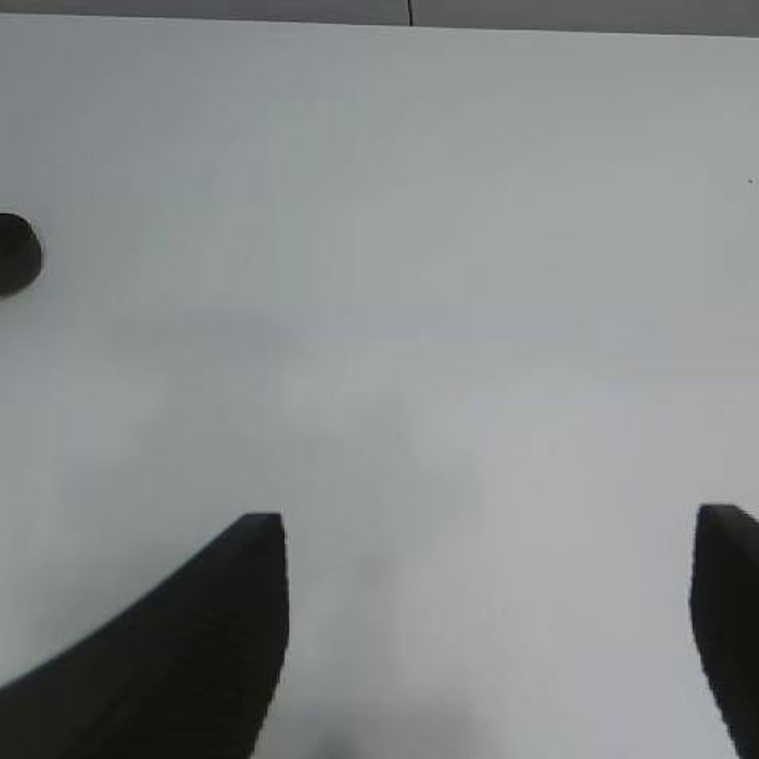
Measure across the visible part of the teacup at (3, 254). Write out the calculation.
True size ≈ 4.7 cm
Opposite edges: (3, 214), (3, 298)
Size in the image = 298 − 214 = 84 px
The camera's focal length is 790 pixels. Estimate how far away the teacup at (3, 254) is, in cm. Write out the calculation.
Depth = focal length × true size ÷ size in the image = 790 × 4.7 ÷ 84 = 44.2 cm
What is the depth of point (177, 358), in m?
0.41
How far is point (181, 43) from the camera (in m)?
0.58
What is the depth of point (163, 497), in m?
0.37
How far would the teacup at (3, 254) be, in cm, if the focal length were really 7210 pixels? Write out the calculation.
Depth = focal length × true size ÷ size in the image = 7210 × 4.7 ÷ 84 = 403.4 cm
